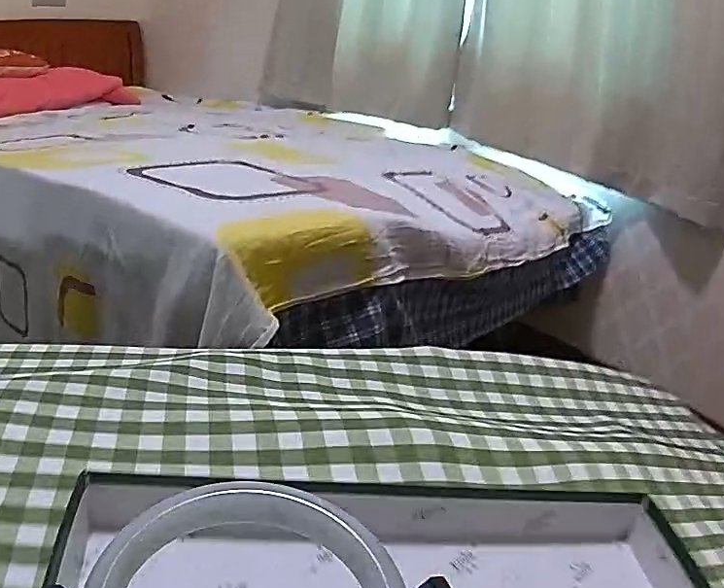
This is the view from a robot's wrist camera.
[request] Camera-to-dark-green tray at (x=694, y=570) range? Write numbers in words.
[reply] Twenty-seven centimetres
[request] Report the depth value at the spot at pixel (x=100, y=243). Write numbers in words.
[reply] Sixty centimetres
[request] how much behind the spot at pixel (x=220, y=546) is the spot at pixel (x=318, y=69)
Write numbers in words.
[reply] One hundred seventy-five centimetres
[request] I want to know how far the spot at pixel (x=431, y=584) is from the camera. Write numbers in words.
[reply] Ten centimetres
[request] Depth-wise, the spot at pixel (x=637, y=483) or the spot at pixel (x=131, y=84): which comes first?
[reply] The spot at pixel (x=637, y=483)
[request] Depth to the spot at pixel (x=51, y=292), please. Write numbers in words.
[reply] Sixty-seven centimetres
